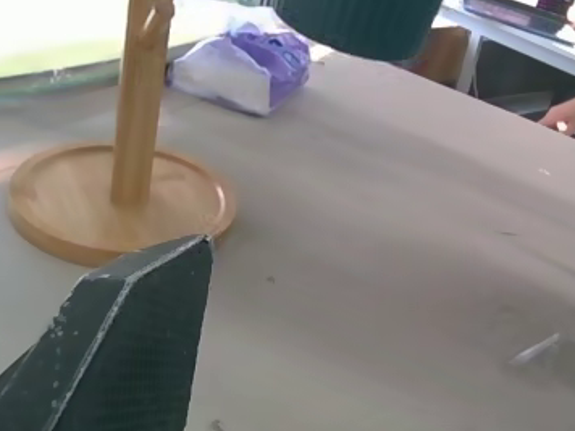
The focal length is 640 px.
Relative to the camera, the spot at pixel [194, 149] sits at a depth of 47cm.
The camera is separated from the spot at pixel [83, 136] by 44cm.
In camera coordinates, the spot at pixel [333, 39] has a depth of 30cm.
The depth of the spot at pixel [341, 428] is 27cm.
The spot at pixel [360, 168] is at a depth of 50cm.
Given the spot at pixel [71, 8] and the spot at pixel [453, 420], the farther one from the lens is the spot at pixel [71, 8].
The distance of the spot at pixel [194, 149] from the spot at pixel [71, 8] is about 23cm.
